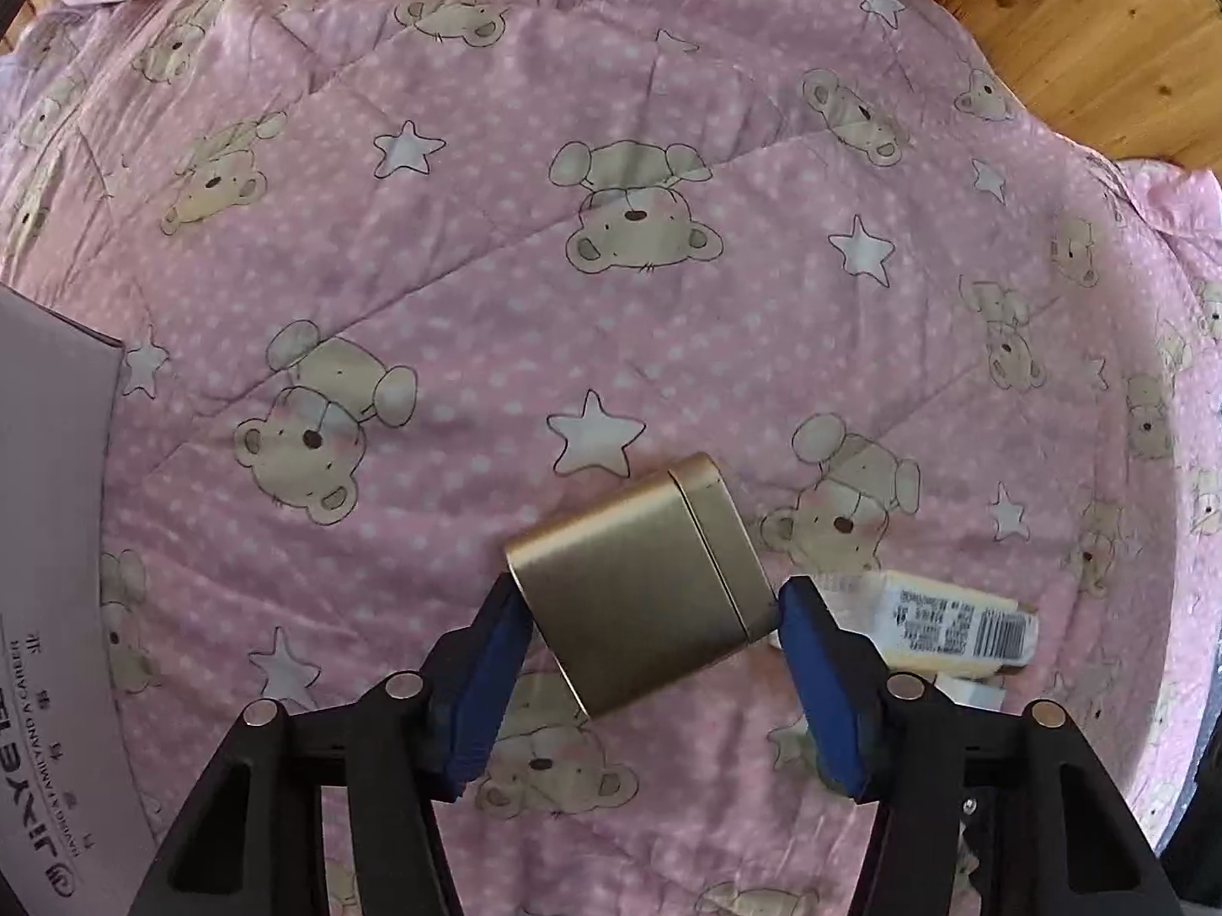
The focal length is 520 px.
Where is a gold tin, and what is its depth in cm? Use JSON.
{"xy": [643, 588], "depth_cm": 11.1}
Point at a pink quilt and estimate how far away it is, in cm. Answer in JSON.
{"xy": [469, 204], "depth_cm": 15.1}
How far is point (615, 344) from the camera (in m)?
0.157
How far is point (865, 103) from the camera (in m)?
0.186
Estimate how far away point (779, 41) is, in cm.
17.5
